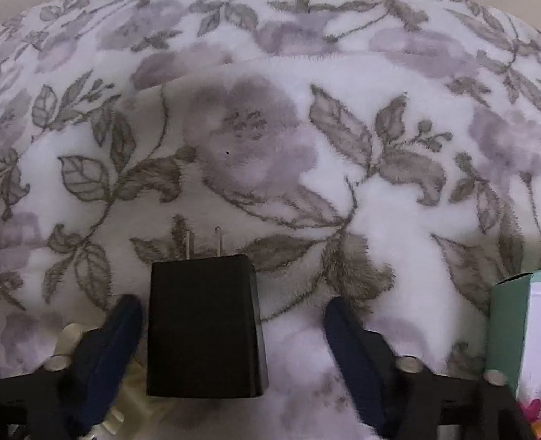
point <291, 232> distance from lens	141 mm.
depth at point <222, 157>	155 mm.
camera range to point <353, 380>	85 mm.
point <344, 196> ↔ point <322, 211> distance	13 mm.
